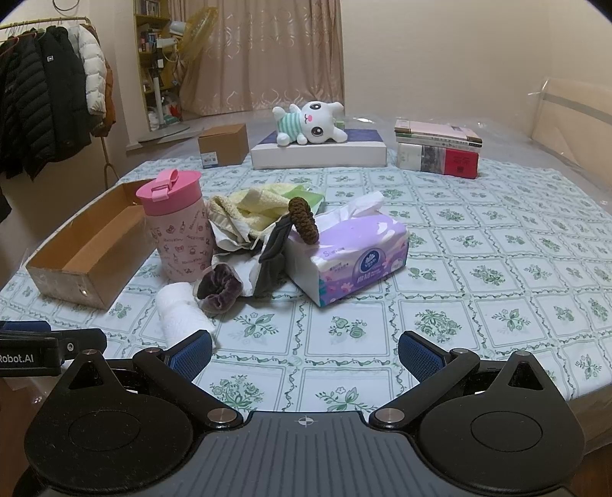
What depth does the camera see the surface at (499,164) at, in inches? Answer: That's 29.6in.
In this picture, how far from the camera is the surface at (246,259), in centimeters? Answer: 40.2cm.
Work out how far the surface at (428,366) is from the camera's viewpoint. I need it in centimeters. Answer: Estimated at 9.9cm.
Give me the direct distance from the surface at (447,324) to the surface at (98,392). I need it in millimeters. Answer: That's roughly 313mm.
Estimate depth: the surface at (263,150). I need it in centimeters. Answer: Around 71.3cm.
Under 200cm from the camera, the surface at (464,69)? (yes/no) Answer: Yes
